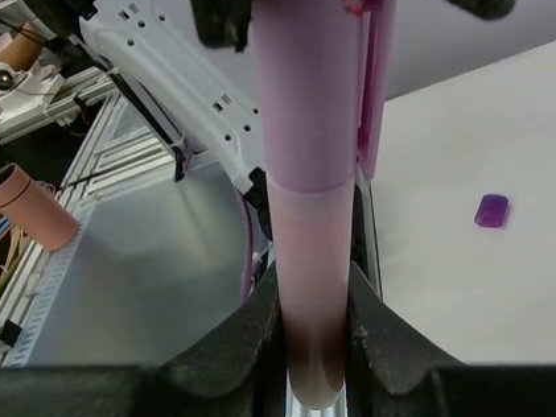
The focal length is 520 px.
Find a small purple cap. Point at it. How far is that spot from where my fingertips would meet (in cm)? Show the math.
Where the fingertips would meet: at (315, 275), depth ≈ 14.9 cm
Small purple cap: at (490, 215), depth ≈ 49.5 cm
Forward = object depth - fingertip depth = 49.5 - 14.9 = 34.6 cm
Right of the fingertips ≈ 16.3 cm
Down from the fingertips ≈ -0.9 cm
Straight-line distance = √(forward² + right² + down²) = √(34.6² + 16.3² + (-0.9)²) = 38.3 cm
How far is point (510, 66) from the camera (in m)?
0.66
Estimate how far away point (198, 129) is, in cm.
43.7
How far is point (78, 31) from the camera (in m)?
0.42
